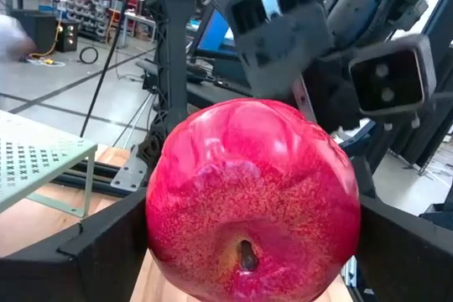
(1) How far off are the gripper fingertips from the red apple at (252, 206)?
[A] 2.0 cm
[B] 1.2 cm
[C] 3.5 cm
Solution: [C] 3.5 cm
